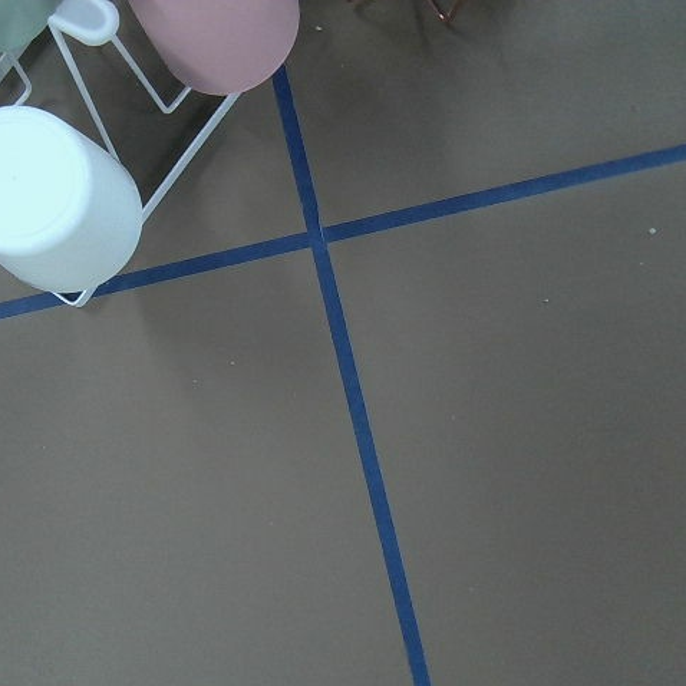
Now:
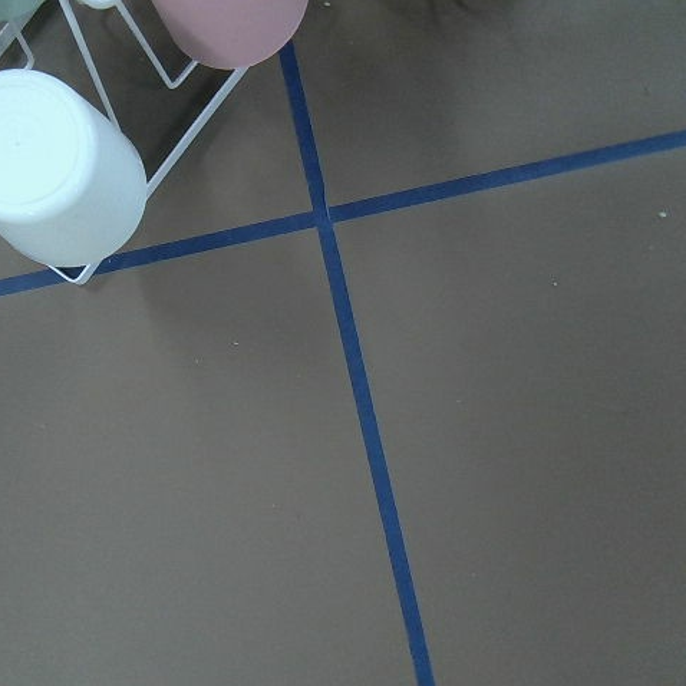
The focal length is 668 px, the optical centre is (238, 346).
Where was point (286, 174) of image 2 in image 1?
[280, 196]
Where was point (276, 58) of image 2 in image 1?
[269, 82]
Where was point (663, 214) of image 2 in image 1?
[653, 230]
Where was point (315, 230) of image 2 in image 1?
[309, 250]
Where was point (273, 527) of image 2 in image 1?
[272, 544]
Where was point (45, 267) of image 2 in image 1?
[44, 291]
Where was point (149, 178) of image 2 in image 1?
[145, 203]
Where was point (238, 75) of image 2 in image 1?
[231, 100]
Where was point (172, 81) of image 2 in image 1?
[167, 106]
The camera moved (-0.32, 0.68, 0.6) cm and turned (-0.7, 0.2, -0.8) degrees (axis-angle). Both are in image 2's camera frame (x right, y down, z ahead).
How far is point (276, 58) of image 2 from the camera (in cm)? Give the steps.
Match in image 1: (269, 82)
Lens distortion: small
With the camera's turn undone = (269, 82) rotated by (0.7, -0.2, 0.8) degrees = (271, 73)
Disparity in y = 73 - 58 = 15 px
Pixels from centre = 73 - 346 = -273 px
Depth = (focal length · move down - pixels from centre · move ahead) / disparity = (668 · 0.68 - (-273) · 0.6) / 15 = (454.24 - (-163.8)) / 15 = 618.04 / 15 = 41.2 cm
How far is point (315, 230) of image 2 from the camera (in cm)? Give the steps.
Match in image 1: (309, 250)
Lens distortion: small
With the camera's turn undone = (309, 250) rotated by (0.7, -0.2, 0.8) degrees = (308, 243)
Disparity in y = 243 - 230 = 13 px
Pixels from centre = 243 - 346 = -103 px
Depth = (focal length · move down - pixels from centre · move ahead) / disparity = (668 · 0.68 - (-103) · 0.6) / 13 = (454.24 - (-61.8)) / 13 = 516.04 / 13 = 39.7 cm
